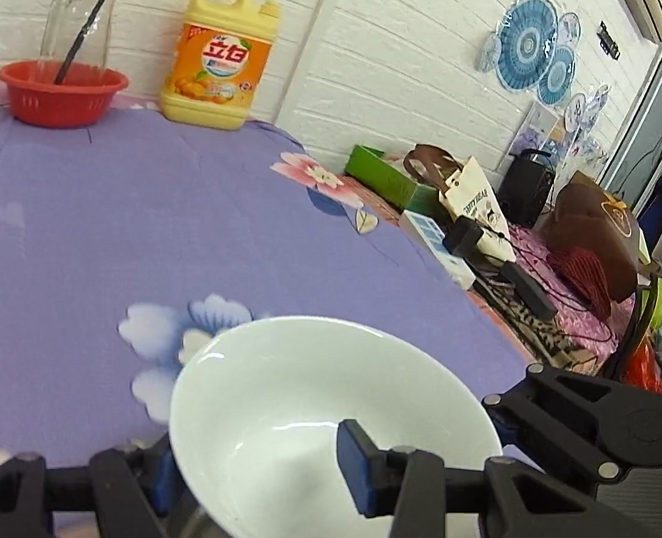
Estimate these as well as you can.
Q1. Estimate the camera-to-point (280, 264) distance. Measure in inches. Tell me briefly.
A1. The camera is separated from point (280, 264) by 16.1 inches.

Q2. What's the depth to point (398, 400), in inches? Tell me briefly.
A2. Point (398, 400) appears at a camera distance of 6.7 inches.

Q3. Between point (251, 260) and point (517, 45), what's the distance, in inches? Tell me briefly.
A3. The distance separating point (251, 260) and point (517, 45) is roughly 44.4 inches.

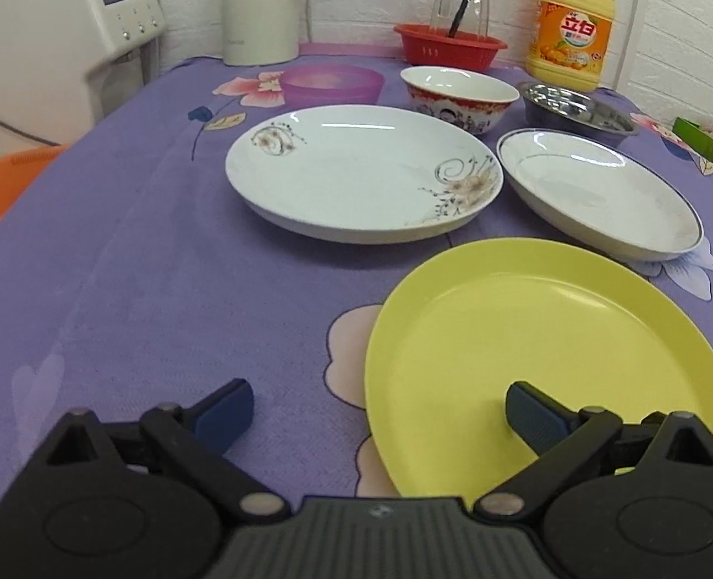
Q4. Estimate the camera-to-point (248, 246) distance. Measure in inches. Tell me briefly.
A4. The camera is separated from point (248, 246) by 9.1 inches.

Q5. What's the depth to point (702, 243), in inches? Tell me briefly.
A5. Point (702, 243) appears at a camera distance of 10.4 inches.

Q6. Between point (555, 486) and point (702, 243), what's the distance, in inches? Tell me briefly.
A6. The distance separating point (555, 486) and point (702, 243) is roughly 13.6 inches.

